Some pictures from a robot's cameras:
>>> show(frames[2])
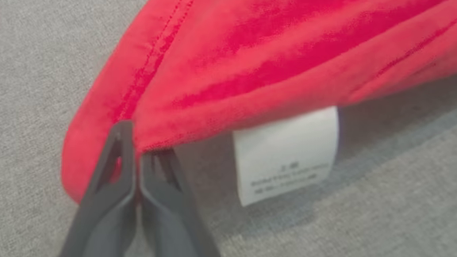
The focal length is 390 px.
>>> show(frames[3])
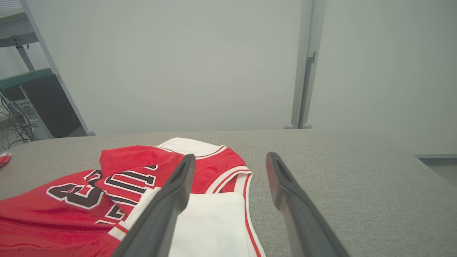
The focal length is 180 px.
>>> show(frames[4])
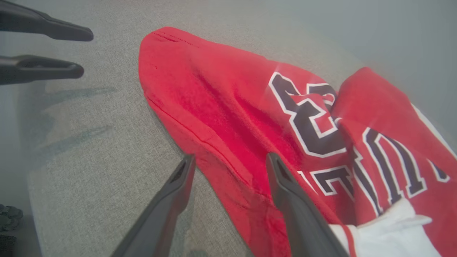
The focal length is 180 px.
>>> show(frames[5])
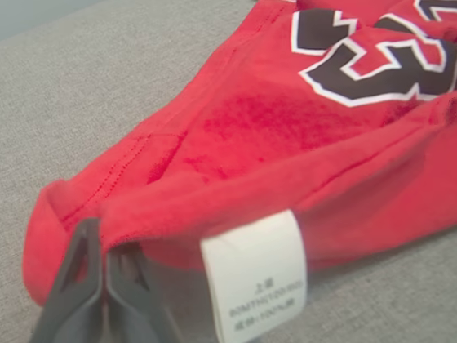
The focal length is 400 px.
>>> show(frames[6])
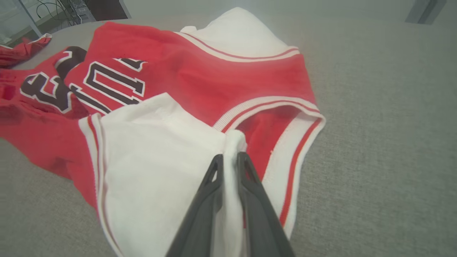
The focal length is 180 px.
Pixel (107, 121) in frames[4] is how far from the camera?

Around 162 millimetres.

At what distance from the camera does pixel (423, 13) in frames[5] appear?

It's 218 millimetres away.

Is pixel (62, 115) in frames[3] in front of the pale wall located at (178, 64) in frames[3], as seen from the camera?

Nope.

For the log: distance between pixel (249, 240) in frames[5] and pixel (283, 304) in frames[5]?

approx 20 millimetres

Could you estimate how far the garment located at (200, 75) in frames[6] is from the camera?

Somewhere near 136 millimetres.

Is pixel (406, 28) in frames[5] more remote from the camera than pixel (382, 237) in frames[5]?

Yep.

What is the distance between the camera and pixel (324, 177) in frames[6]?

116 millimetres from the camera.

